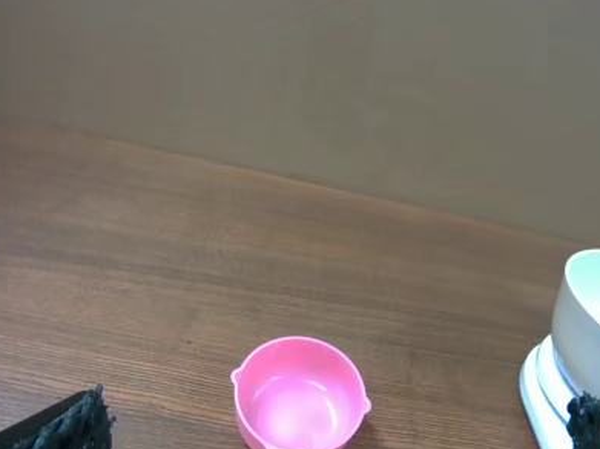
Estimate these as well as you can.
Is the scale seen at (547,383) located on the left relative to the gripper in this image? (Y/N)
N
Quick one: depth of the scale, in cm?
34.1 cm
How far must the end effector move forward until its tips are level with the scoop seen at (301,402), in cm?
16.2 cm
